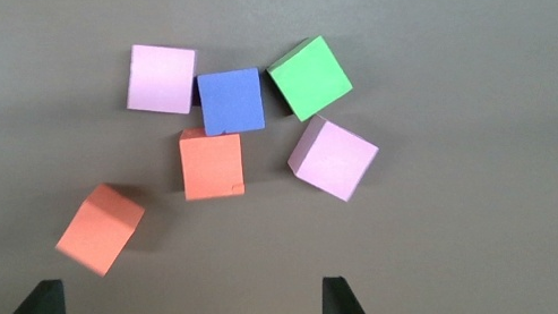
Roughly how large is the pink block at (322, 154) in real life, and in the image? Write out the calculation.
Physical size ≈ 7.2 cm
Edge pixels: (299, 142), (362, 175)
Apparent size = √((362 − 299)² + (175 − 142)²) = 71 px
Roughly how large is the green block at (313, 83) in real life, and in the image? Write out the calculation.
Physical size ≈ 6.2 cm
Edge pixels: (292, 50), (327, 104)
Apparent size = √((327 − 292)² + (104 − 50)²) = 64 px
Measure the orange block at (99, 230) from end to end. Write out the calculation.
Physical size ≈ 8.2 cm
Edge pixels: (80, 262), (122, 195)
Apparent size = √((122 − 80)² + (262 − 195)²) = 79 px
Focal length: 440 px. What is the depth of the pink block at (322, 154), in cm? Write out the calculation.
Depth = focal length × physical size / apparent size = 440 × 7.2 / 71 = 44.6 cm
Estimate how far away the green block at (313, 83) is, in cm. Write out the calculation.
Depth = focal length × physical size / apparent size = 440 × 6.2 / 64 = 42.6 cm
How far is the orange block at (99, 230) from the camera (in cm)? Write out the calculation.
Depth = focal length × physical size / apparent size = 440 × 8.2 / 79 = 45.7 cm
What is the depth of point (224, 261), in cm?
51.1
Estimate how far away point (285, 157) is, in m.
0.489
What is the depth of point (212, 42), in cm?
47.0
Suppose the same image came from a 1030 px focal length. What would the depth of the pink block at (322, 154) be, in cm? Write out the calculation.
Depth = focal length × physical size / apparent size = 1030 × 7.2 / 71 = 104.5 cm
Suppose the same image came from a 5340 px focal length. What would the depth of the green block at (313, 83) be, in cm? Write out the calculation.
Depth = focal length × physical size / apparent size = 5340 × 6.2 / 64 = 517.3 cm
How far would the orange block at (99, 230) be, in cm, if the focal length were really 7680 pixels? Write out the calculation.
Depth = focal length × physical size / apparent size = 7680 × 8.2 / 79 = 797.2 cm
